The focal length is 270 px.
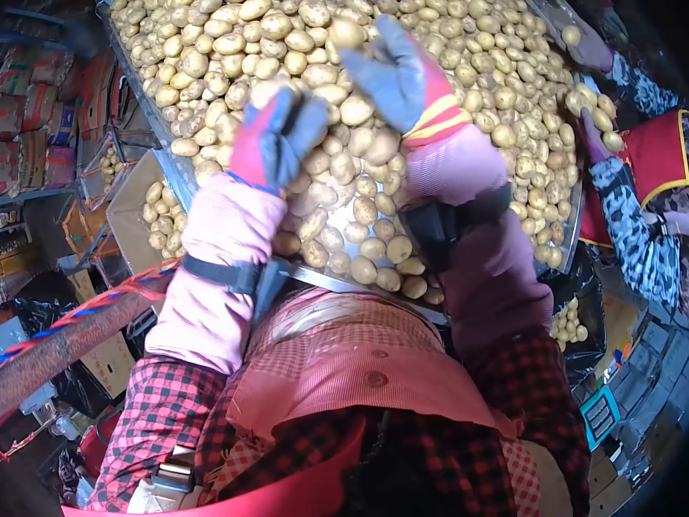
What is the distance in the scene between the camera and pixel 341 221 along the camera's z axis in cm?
50.3

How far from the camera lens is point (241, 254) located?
0.25 metres

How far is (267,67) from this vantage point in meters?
0.32

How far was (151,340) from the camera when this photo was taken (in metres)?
0.22

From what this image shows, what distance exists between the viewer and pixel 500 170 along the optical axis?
20.7 cm

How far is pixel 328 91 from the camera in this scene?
0.35m

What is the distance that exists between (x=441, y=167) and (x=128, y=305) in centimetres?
31.7

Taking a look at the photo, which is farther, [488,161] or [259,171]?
[259,171]

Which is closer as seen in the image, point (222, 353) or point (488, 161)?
point (488, 161)

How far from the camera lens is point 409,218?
8.96 inches

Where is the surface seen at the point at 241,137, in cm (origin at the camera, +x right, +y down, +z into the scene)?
(-10.6, -12.9, 24.5)

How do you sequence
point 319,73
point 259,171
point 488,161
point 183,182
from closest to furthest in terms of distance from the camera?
point 488,161
point 259,171
point 319,73
point 183,182

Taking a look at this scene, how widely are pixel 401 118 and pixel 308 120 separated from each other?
0.12m

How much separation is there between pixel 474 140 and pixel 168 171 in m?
0.55

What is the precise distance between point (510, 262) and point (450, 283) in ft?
0.22

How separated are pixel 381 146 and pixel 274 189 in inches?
8.00

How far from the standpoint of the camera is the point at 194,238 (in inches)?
9.33

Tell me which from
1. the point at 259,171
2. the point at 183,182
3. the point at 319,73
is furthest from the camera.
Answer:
the point at 183,182

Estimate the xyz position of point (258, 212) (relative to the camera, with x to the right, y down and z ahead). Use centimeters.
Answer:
(-8.3, -4.6, 24.7)

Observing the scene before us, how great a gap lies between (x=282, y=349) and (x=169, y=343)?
5.10 inches

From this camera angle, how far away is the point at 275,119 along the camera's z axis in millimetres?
229

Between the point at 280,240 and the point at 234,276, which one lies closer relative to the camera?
the point at 234,276

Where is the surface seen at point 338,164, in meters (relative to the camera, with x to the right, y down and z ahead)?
(-0.007, -0.145, 0.393)
